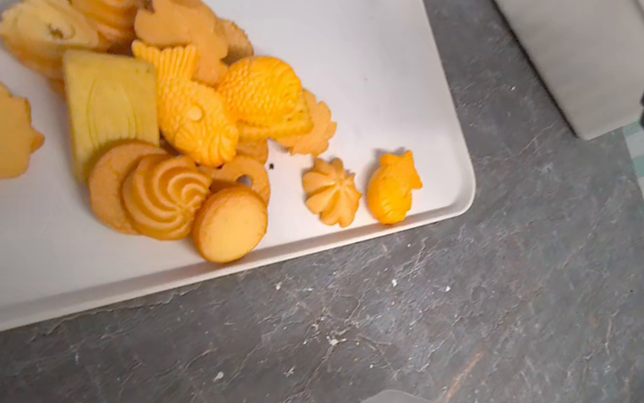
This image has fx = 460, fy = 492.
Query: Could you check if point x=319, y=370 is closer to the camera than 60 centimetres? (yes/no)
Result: Yes.
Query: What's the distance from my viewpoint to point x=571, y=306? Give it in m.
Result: 0.418 metres.
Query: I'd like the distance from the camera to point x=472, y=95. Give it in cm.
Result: 43.1 centimetres.
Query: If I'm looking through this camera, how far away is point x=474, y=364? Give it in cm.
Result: 33.3 centimetres.
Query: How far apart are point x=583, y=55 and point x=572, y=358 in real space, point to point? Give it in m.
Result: 0.287 metres.
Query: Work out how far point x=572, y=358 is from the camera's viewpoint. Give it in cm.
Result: 39.3 centimetres.
